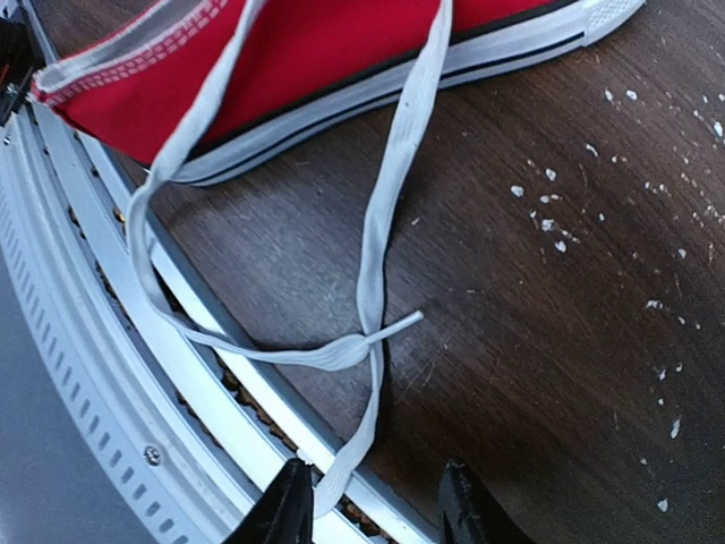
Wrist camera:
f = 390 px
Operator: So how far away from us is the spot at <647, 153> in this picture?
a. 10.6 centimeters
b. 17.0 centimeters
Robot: a
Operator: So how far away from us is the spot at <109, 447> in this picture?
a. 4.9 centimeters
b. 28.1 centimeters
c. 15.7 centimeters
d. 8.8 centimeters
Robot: c
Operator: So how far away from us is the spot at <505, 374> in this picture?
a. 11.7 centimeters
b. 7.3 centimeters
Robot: a
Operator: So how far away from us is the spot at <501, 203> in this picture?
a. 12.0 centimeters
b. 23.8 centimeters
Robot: a
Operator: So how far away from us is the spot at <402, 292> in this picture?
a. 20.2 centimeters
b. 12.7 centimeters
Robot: b
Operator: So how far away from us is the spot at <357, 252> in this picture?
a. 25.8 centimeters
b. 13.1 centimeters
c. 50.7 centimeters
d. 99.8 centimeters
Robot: b
